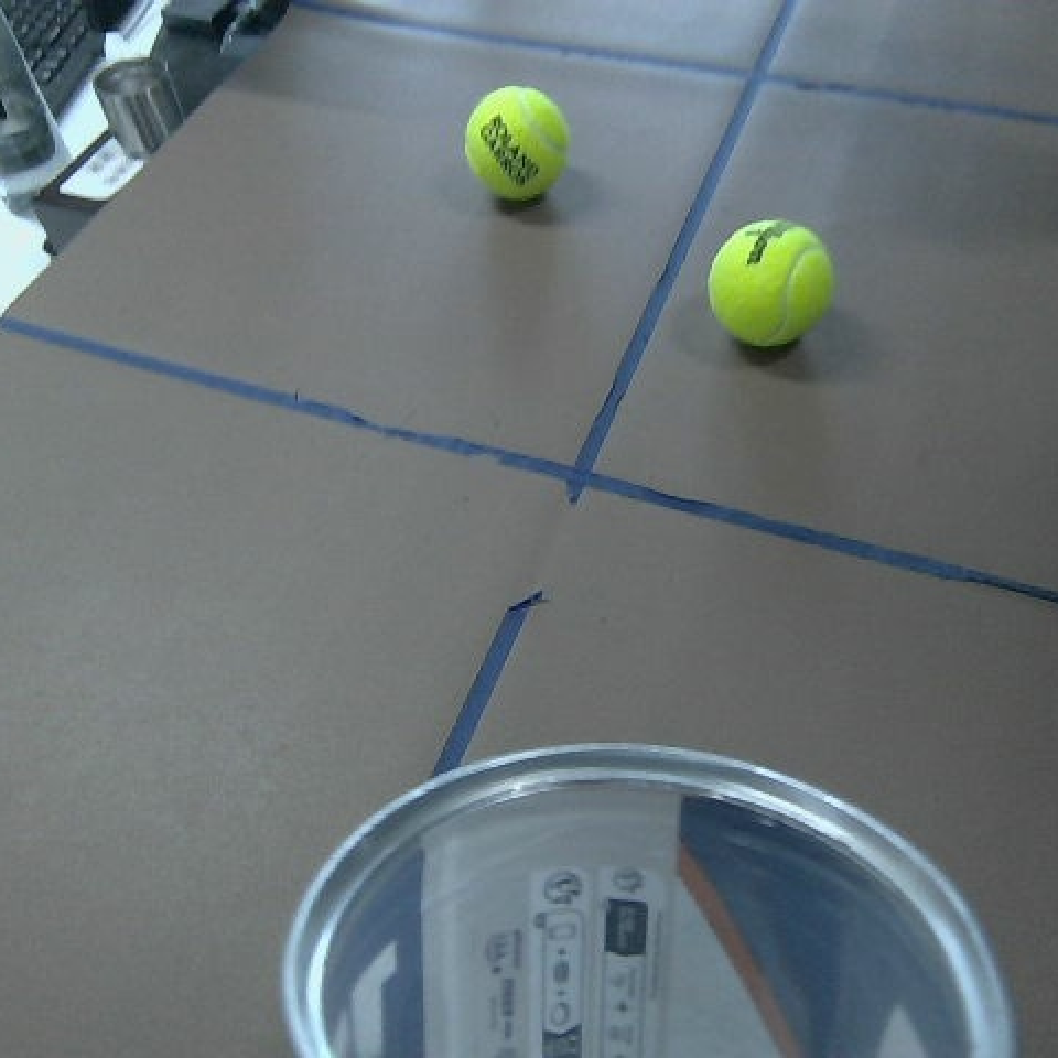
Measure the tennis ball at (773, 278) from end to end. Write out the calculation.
Actual size ≈ 6.8 cm
Endpoints: (725, 326), (816, 236)
Size in pixels = √((816 − 725)² + (326 − 236)²) = 128 px
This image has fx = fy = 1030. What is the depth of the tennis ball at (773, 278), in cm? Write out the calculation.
Depth = focal length × actual size ÷ size in pixels = 1030 × 6.8 ÷ 128 = 54.7 cm
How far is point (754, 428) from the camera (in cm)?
56.4
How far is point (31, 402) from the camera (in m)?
0.610
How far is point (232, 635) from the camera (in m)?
0.504
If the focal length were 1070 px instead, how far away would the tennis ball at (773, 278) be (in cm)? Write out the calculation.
Depth = focal length × actual size ÷ size in pixels = 1070 × 6.8 ÷ 128 = 56.8 cm
